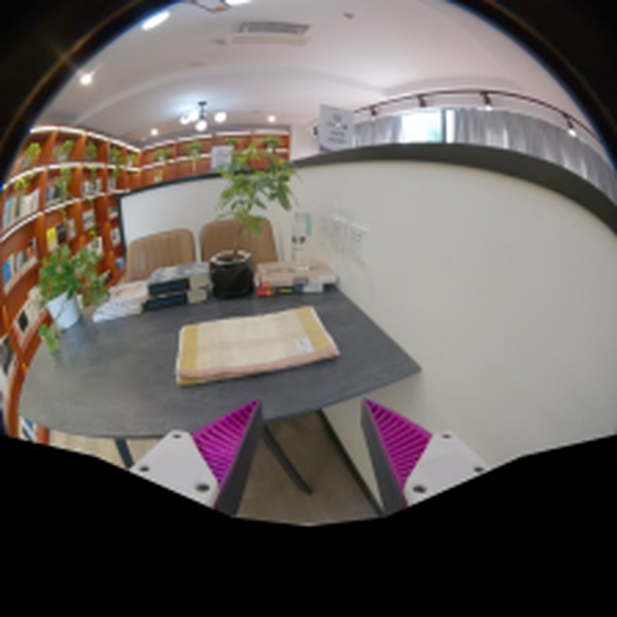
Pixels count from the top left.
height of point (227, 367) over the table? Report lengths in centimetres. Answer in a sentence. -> It's 1.7 centimetres up.
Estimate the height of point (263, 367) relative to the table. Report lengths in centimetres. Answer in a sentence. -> It's 1.6 centimetres up.
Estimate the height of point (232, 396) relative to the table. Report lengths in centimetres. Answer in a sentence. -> It's 0.0 centimetres up.
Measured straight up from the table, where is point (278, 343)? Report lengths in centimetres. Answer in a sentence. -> It's 1.7 centimetres up.
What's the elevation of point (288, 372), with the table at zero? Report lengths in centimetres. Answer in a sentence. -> Its height is 0.0 centimetres.
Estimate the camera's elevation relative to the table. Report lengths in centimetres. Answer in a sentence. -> It's 34.6 centimetres up.
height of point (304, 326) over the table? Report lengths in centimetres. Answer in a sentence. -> Its height is 2.1 centimetres.
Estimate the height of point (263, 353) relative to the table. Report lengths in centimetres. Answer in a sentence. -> Its height is 1.7 centimetres.
